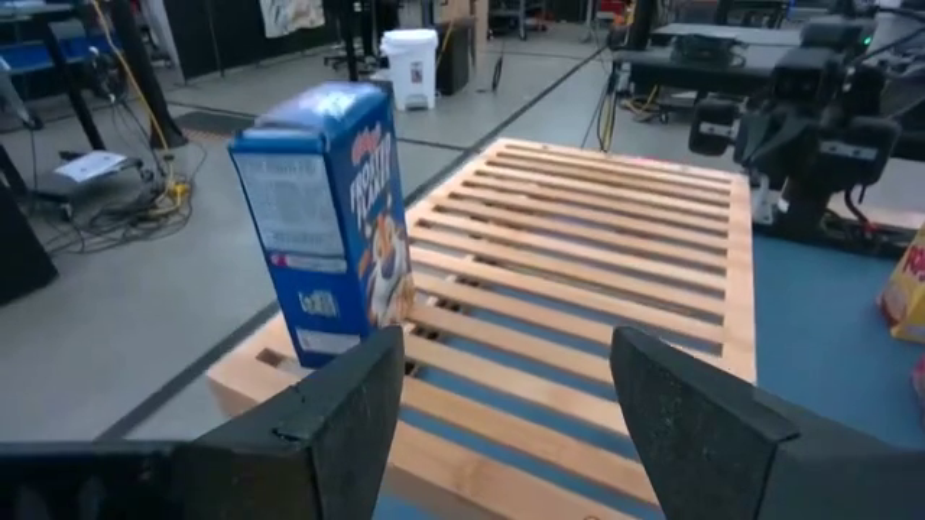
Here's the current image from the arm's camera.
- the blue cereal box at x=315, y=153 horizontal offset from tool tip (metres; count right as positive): -0.064
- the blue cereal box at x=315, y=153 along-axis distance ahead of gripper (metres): 0.073
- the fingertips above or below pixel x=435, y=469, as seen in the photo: above
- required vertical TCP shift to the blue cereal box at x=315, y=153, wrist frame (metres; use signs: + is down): -0.036
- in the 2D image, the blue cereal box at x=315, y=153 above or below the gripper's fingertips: above
